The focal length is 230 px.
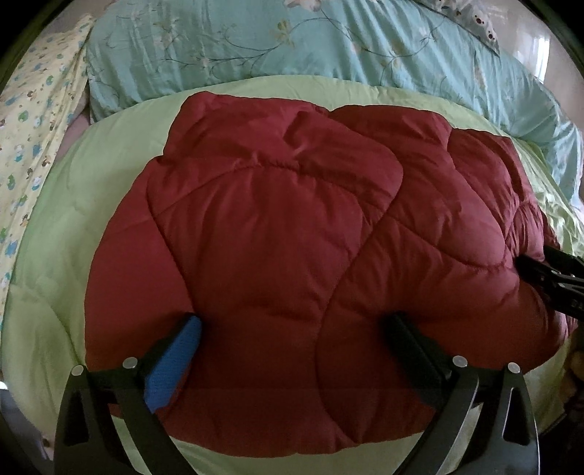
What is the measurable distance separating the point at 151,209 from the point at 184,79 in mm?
513

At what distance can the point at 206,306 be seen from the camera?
0.112 meters

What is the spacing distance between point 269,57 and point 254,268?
537mm

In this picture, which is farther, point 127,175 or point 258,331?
point 127,175

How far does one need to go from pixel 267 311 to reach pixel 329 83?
54.3 centimetres

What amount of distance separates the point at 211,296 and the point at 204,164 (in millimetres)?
90

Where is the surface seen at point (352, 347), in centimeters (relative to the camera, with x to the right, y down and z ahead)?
(2.9, 5.0, 10.1)

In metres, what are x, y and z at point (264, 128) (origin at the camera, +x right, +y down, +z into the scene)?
(-0.024, -0.094, 0.163)

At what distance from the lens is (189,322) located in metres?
0.096

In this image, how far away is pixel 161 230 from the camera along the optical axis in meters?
0.127

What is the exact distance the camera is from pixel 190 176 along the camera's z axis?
0.138 meters

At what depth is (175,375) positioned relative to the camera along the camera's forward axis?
0.073m

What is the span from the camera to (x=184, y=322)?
0.094 m

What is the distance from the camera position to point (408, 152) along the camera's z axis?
159 mm

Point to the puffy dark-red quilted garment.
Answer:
(292, 238)

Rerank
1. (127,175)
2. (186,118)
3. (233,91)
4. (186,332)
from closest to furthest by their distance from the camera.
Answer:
(186,332), (186,118), (127,175), (233,91)

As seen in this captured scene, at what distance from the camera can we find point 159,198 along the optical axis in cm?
13.3

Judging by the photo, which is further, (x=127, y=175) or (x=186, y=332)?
(x=127, y=175)
